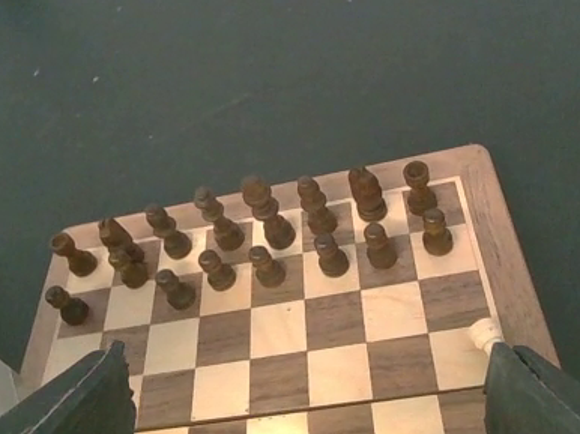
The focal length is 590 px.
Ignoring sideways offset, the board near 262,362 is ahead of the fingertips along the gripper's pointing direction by 157 millimeters.
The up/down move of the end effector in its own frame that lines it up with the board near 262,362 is 145 millimeters down.
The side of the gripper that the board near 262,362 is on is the left.
